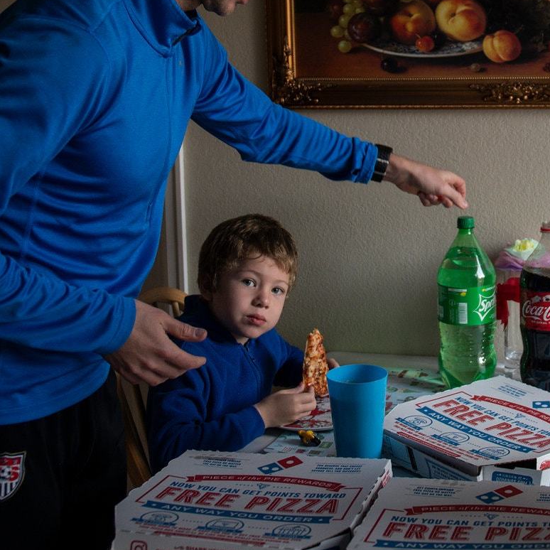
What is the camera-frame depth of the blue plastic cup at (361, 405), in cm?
127.7
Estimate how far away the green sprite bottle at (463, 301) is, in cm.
198.8
